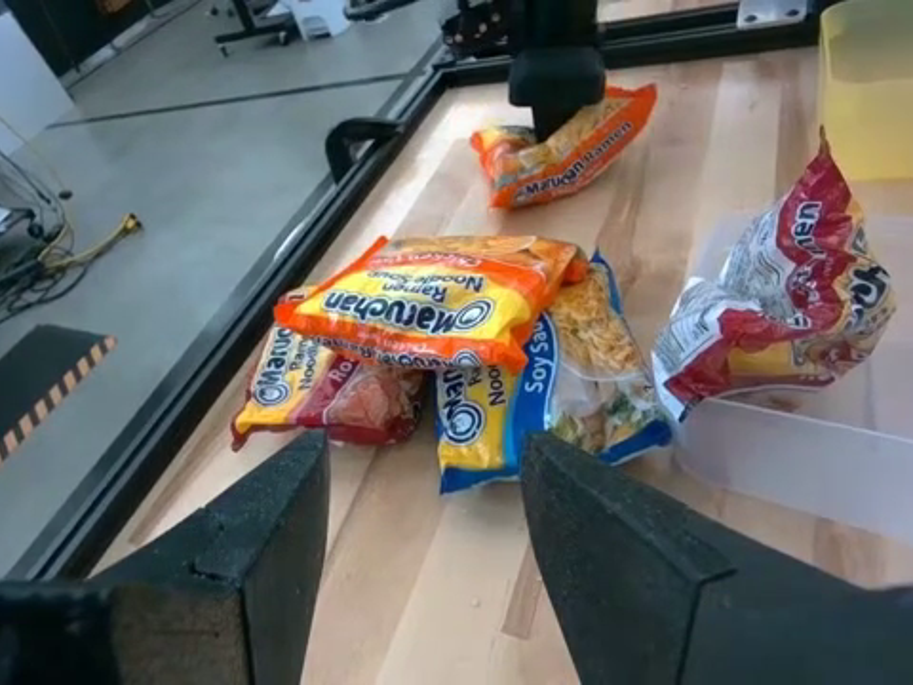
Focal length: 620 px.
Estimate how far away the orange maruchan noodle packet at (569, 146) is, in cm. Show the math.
Real size ≈ 11.8 cm
Opposite edges: (487, 175), (646, 121)
Size in pixels = sqrt((646 - 487)^2 + (175 - 121)^2) = 168 px
Depth = focal length * real size / size in pixels = 620 * 11.8 / 168 = 43.5 cm
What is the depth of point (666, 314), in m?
0.357
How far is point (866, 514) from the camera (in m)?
0.240
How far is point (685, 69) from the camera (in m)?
0.554
